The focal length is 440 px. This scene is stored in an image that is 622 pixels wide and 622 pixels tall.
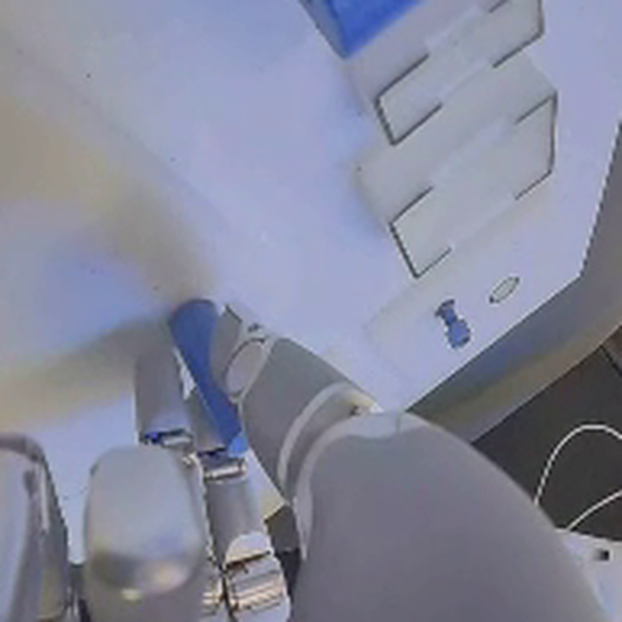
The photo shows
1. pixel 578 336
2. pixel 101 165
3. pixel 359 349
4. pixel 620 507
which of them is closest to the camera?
pixel 101 165

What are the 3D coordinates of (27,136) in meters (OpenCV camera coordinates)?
(-0.062, -0.035, 0.087)

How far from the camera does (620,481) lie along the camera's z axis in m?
0.62

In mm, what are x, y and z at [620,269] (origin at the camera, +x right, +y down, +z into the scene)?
(317, -56, 393)

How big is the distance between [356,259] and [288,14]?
9.3cm

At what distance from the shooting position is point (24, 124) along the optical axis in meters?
0.09

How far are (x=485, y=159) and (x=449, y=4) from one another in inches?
1.79

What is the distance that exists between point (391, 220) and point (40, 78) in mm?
103

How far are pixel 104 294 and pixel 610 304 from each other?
1.874ft

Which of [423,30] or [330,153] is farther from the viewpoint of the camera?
[330,153]

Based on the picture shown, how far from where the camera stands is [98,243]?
0.380ft

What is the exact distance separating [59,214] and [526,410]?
30.22 inches

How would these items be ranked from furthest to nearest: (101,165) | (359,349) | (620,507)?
1. (620,507)
2. (359,349)
3. (101,165)

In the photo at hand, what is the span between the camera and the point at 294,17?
0.10 metres

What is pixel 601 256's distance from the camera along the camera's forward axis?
1.086 ft

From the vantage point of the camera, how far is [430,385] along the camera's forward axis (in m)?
0.34

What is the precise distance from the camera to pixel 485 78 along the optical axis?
12.2 centimetres

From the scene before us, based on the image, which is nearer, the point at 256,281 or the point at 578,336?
the point at 256,281

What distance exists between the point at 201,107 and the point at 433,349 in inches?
8.59

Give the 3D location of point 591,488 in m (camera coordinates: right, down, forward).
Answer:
(0.497, 0.221, 0.636)

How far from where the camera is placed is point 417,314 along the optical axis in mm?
237

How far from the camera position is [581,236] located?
27.8 cm

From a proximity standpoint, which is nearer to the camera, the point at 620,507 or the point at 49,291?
the point at 49,291
